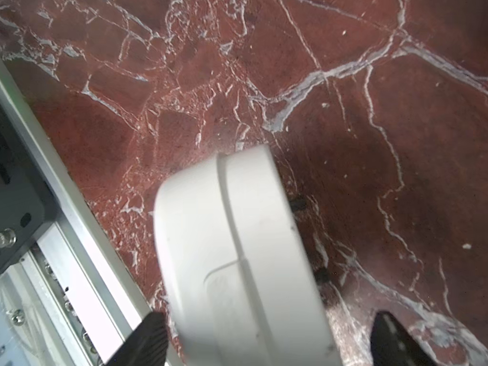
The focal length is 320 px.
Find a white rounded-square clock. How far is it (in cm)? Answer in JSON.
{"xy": [244, 259], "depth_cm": 8.3}
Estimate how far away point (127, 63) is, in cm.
20.7
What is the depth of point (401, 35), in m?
0.160
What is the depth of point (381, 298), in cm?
15.9
